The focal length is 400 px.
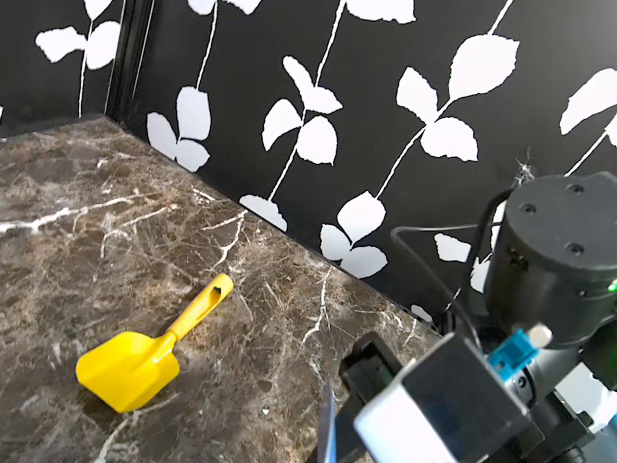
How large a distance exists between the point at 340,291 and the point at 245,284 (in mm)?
166

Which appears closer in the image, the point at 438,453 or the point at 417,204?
the point at 438,453

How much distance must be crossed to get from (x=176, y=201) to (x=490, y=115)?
1.650 ft

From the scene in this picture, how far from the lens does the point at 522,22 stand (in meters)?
0.56

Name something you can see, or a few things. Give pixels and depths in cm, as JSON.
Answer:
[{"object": "yellow plastic scoop", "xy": [132, 370], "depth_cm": 36.0}]

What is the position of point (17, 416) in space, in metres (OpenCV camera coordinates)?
(-0.229, 0.138, 0.312)

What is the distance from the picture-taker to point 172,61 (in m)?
0.75

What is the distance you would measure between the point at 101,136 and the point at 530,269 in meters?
0.69

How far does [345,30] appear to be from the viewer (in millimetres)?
639

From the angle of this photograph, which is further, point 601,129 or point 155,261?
point 601,129

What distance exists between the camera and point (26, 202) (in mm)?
492

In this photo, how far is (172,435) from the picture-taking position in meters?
0.35

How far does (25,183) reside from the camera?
51.4 cm

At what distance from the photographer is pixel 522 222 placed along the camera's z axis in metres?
0.17

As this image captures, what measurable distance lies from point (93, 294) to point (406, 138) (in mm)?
503

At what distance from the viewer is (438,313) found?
0.76m

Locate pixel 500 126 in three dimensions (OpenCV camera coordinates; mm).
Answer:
(300, -151, 616)
